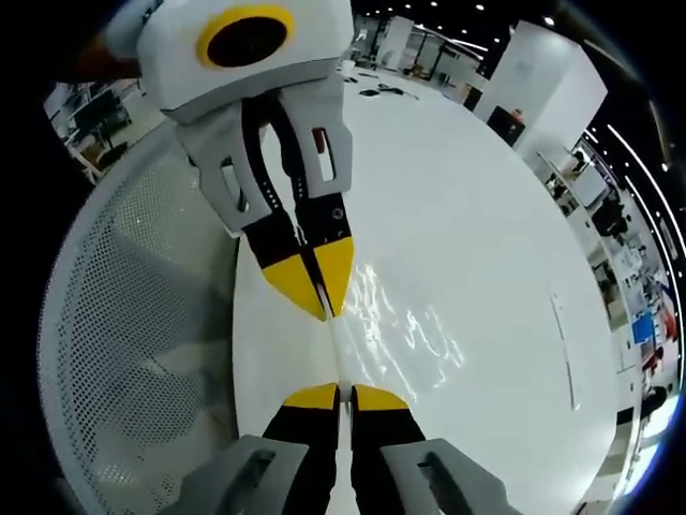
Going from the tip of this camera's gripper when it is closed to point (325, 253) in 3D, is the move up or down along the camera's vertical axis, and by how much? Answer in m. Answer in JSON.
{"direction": "up", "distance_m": 0.067}

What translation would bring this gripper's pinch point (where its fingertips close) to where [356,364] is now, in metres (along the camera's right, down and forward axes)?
(0.001, 0.033, 0.088)

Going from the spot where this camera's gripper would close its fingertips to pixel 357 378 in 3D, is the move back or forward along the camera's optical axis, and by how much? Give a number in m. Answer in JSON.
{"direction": "forward", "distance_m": 0.081}

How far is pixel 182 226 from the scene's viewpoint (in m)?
0.19

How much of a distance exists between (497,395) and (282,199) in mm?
407

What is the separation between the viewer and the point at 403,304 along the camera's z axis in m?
0.26

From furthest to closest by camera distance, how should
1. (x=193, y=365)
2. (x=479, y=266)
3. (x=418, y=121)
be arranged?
1. (x=418, y=121)
2. (x=479, y=266)
3. (x=193, y=365)

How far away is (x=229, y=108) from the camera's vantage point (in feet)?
0.24

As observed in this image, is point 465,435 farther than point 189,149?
Yes

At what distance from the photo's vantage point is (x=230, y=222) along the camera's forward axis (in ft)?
0.34

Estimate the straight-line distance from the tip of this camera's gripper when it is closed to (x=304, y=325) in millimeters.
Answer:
109

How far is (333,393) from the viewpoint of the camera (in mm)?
92

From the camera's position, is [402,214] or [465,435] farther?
[402,214]

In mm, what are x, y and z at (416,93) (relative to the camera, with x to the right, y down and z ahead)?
(385, -969, 864)

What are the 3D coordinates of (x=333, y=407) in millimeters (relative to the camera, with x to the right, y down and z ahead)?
(-4, 53, 80)

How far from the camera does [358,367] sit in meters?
0.21

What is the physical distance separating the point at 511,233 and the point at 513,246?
0.04 m

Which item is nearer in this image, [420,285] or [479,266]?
[420,285]

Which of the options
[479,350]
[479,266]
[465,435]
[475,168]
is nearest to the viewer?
[465,435]

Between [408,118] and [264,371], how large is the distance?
2.528 ft

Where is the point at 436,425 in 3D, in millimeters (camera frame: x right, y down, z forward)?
(103, 165, 195)

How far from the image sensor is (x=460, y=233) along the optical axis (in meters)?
0.34

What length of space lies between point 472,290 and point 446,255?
0.211 ft

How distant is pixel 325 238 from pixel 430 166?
434 mm

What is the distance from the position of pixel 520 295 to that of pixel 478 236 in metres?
0.14

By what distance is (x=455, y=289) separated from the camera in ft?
0.94

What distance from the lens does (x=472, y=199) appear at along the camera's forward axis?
0.41 metres
